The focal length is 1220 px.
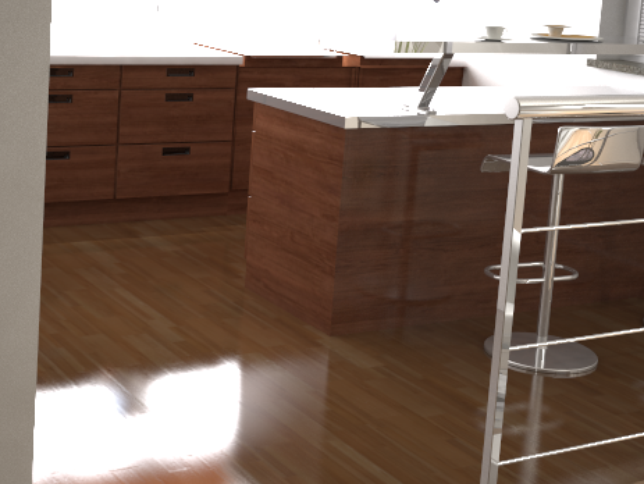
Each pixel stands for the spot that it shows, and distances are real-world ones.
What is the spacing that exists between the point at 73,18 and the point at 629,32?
266 cm

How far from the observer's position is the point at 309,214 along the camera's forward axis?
444 cm

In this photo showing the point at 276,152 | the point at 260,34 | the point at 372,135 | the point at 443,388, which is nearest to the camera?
the point at 443,388

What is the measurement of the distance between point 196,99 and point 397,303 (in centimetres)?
176

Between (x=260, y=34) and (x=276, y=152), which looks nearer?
(x=276, y=152)

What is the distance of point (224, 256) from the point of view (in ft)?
17.4

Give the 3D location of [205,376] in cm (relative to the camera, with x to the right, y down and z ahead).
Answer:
(-37, 42, 391)

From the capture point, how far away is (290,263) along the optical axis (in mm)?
4580

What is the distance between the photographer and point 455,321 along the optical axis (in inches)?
184

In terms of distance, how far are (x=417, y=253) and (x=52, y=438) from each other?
1.67 metres

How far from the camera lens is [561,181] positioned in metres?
4.24

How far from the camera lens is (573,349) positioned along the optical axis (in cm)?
442

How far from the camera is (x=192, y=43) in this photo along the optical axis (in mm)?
6397

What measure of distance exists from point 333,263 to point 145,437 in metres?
1.16

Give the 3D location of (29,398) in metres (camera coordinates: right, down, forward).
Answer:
(-0.57, 0.30, 2.38)

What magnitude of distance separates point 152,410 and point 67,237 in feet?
6.49

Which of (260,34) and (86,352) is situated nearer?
(86,352)

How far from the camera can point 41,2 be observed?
2.19 metres

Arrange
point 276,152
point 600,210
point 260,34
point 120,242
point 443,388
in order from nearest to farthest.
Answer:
point 443,388
point 276,152
point 600,210
point 120,242
point 260,34

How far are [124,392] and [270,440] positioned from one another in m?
0.52

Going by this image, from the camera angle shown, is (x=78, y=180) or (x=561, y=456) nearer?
(x=561, y=456)

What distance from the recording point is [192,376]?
12.8 feet

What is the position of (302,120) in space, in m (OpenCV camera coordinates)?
(-0.07, -0.44, 4.43)
